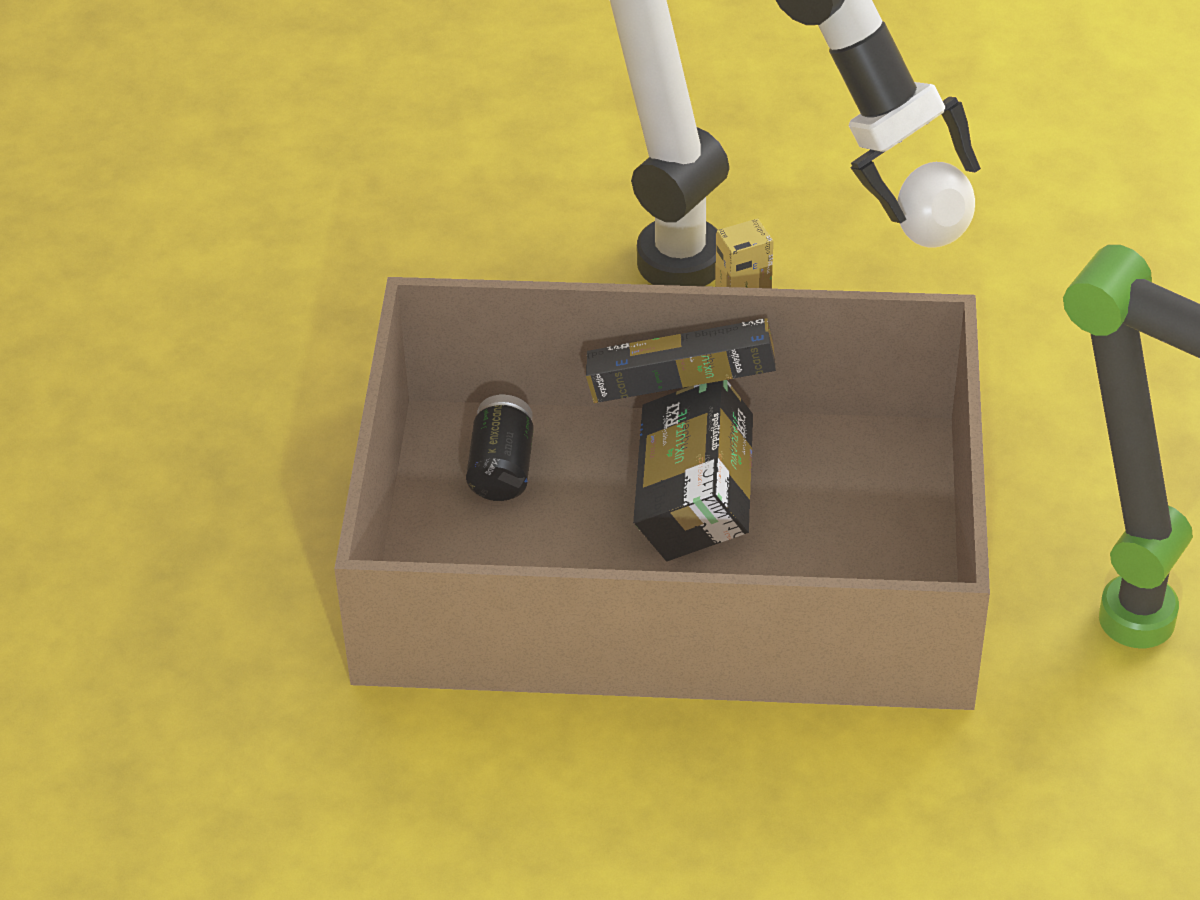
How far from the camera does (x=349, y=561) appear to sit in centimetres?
242.3

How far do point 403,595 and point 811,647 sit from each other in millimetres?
384

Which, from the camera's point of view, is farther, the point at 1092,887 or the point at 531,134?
the point at 531,134

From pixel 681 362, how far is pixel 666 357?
0.02 metres

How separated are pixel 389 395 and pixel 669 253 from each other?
41.7cm

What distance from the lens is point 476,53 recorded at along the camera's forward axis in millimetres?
3228

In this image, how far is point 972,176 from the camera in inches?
120.00

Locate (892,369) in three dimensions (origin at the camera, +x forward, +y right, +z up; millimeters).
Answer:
(2725, 304, 84)

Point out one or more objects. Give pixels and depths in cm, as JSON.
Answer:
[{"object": "bowl", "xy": [936, 204], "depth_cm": 261.2}]

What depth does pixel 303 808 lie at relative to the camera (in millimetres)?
2438

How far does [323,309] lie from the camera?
9.552ft

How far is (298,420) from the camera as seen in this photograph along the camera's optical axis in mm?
2792

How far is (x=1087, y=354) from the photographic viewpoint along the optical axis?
283.8 centimetres

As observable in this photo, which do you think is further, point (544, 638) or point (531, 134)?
point (531, 134)

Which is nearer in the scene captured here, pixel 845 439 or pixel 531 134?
pixel 845 439

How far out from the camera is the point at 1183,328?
228.8cm

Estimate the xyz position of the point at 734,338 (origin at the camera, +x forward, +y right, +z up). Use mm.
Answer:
(2652, 136, 113)

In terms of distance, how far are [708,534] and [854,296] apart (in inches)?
11.35
